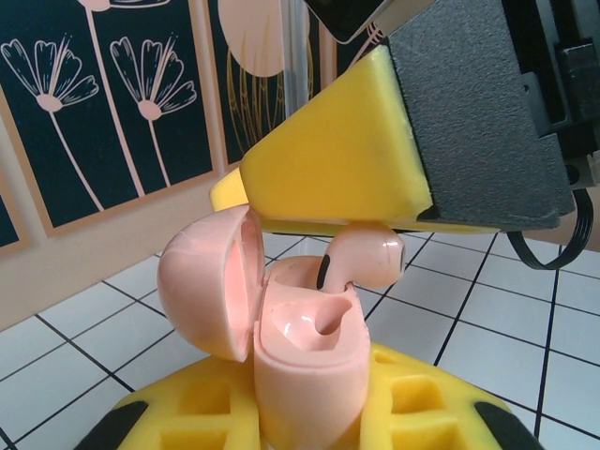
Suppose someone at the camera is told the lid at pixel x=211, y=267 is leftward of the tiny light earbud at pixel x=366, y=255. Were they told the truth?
Yes.

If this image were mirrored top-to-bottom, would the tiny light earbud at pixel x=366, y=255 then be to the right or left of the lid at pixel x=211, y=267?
Right.

